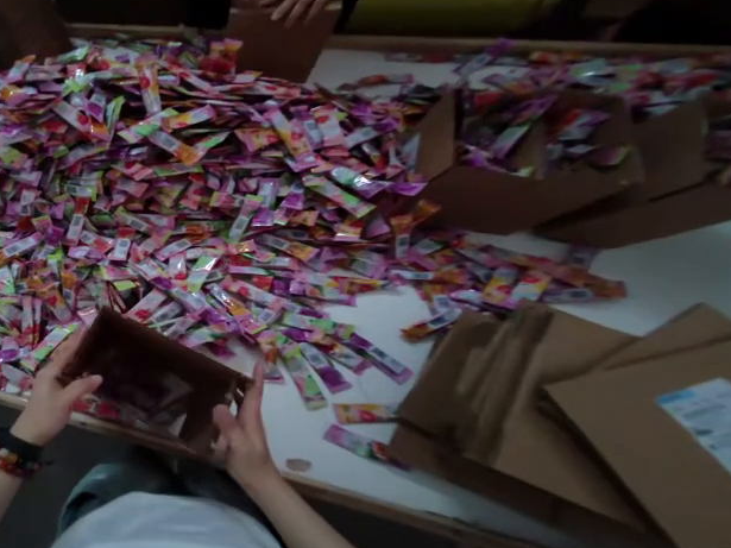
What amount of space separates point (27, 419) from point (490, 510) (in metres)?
0.649

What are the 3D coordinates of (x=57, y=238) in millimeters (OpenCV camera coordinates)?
(-440, -83, 478)

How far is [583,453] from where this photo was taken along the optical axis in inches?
22.86

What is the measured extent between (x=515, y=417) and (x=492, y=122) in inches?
21.90

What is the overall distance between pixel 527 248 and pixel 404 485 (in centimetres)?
55.8

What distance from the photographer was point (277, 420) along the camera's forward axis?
0.609 metres

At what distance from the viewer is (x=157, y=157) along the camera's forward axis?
55.2cm

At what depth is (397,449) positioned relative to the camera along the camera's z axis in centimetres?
65.7

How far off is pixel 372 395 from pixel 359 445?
0.318 ft

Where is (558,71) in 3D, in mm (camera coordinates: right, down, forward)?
(315, -520, 1081)

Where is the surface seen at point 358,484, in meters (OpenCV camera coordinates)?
(-0.005, 0.392, 0.619)

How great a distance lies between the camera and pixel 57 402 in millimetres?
272

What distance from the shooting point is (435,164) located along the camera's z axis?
0.716 meters

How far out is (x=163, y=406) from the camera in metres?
0.530

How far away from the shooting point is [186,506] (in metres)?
0.356

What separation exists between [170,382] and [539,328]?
471 millimetres

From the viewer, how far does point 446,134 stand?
2.349 ft

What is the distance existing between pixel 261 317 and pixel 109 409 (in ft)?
1.039
